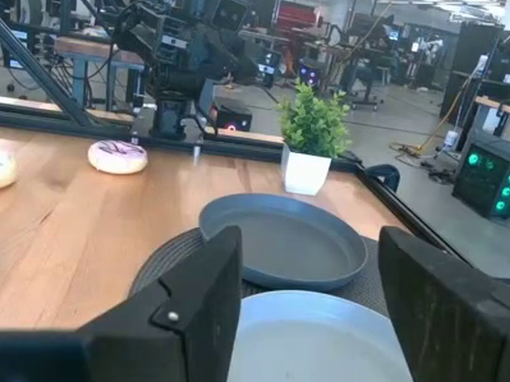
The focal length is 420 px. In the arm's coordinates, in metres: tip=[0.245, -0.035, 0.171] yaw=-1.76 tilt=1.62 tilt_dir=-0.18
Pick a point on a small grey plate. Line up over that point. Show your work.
Small grey plate: pixel (303, 247)
Going straight down, the gripper lands: below the image
Offset right in the image ≈ 0.072 m
Offset up in the image ≈ 0.352 m
Image right, in the arm's axes = (cos(yaw), sin(yaw)) = (cos(-1.76), sin(-1.76)) = (-0.188, -0.982)
Image up, in the arm's axes = (-sin(yaw), cos(yaw)) = (0.982, -0.188)
Move = offset right × image right + offset up × image up = 0.072 × (-0.188, -0.982) + 0.352 × (0.982, -0.188) = (0.332, -0.137) m
Goal = tip + move = (0.245, -0.035) + (0.332, -0.137) = (0.577, -0.172) m
Distance to move = √(0.332² + (-0.137)²) = 0.359 m
Already lined up (within 0.02 m)? 0.359 ≥ 0.02, so no
